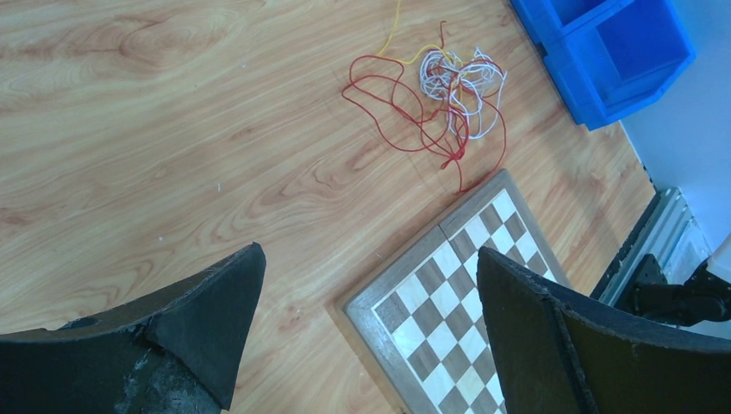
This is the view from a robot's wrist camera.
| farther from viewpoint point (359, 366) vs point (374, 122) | Point (374, 122) |
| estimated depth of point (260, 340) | 13.0 in |
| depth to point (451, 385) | 15.3 in |
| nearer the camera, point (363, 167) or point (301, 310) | Point (301, 310) |
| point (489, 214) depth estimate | 18.0 in |
